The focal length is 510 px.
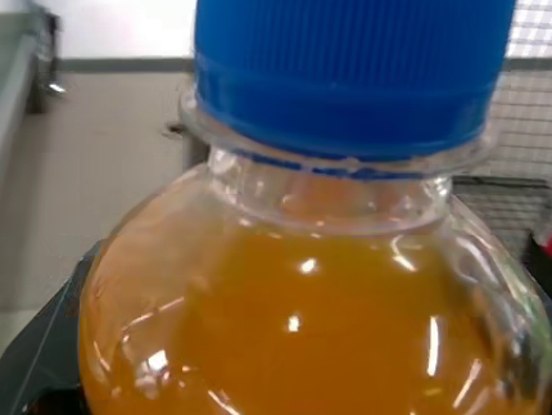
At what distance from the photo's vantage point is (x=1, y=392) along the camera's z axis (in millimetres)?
60

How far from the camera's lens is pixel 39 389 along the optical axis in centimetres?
6.0

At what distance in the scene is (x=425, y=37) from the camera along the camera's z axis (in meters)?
0.06

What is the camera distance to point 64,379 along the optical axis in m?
0.06

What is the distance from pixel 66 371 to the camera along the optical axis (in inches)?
2.48

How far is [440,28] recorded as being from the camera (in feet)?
0.18

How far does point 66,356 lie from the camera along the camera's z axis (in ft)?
0.21

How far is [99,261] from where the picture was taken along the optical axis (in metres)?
0.07

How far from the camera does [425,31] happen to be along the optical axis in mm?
56
